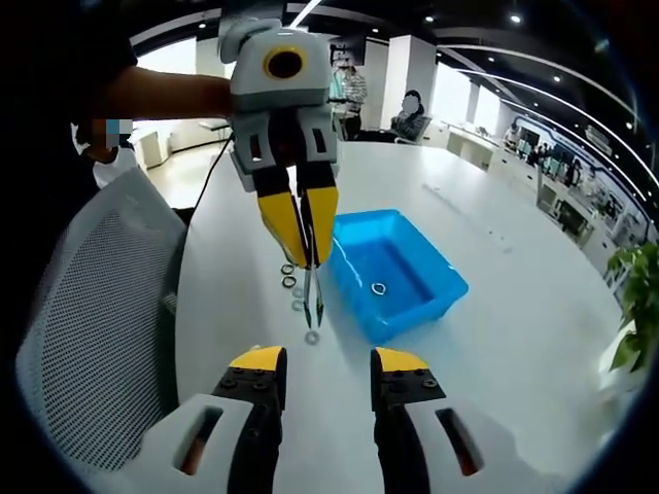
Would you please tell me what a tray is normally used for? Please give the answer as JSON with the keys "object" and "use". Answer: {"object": "tray", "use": "holding, sorting or carrying small items"}
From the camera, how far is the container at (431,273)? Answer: 25.5cm.
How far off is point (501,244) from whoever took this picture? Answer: 36.9cm.
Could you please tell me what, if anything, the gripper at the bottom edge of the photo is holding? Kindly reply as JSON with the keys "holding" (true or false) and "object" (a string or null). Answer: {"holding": false, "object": null}
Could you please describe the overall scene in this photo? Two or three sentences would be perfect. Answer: The photo shows a bright, open indoor workspace with a large white table, where a gripper with yellow parts and thin metal tips reaches down near some small rings and a blue tray. The dark jaws of another gripper, with yellow tips, appear at the bottom of the view. In the background there are people, white counters with equipment, and a dark ceiling with lights, while a green plant sits at the right edge.
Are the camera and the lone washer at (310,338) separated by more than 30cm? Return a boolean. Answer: False
